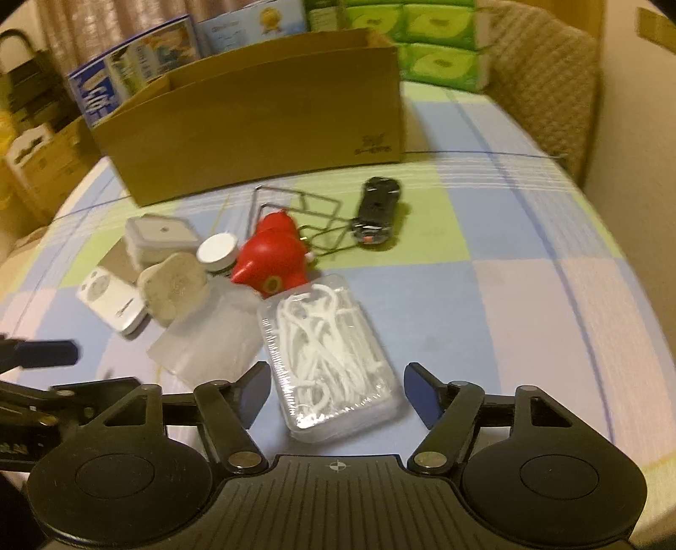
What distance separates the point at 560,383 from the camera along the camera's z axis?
0.495 feet

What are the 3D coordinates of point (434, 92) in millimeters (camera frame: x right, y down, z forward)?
(171, -349, 453)

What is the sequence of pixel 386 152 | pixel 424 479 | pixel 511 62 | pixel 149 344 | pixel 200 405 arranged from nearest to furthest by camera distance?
pixel 424 479, pixel 200 405, pixel 149 344, pixel 386 152, pixel 511 62

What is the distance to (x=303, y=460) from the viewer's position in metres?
0.058

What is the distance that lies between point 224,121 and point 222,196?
86 millimetres

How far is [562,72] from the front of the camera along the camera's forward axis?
1.544 ft

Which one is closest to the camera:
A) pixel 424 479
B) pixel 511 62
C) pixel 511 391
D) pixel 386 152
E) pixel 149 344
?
pixel 424 479

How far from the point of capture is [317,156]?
30.4 centimetres

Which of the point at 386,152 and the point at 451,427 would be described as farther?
the point at 386,152

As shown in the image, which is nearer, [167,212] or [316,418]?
[316,418]

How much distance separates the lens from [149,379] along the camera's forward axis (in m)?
0.189

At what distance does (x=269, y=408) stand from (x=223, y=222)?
0.629 feet

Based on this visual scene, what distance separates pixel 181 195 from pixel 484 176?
341 millimetres

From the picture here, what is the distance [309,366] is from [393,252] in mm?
129

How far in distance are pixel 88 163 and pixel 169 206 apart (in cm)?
102.4

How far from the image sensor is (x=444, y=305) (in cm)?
19.9

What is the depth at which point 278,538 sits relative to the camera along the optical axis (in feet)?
0.122

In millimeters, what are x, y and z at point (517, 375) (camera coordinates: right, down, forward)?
(107, 48, 161)

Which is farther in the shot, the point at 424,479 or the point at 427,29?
the point at 427,29

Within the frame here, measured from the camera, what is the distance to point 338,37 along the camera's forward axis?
1.137 ft

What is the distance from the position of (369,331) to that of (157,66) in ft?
2.088

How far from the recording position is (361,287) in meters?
0.217

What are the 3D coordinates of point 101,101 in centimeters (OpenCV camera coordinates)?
(-47.5, -38.4, 41.2)
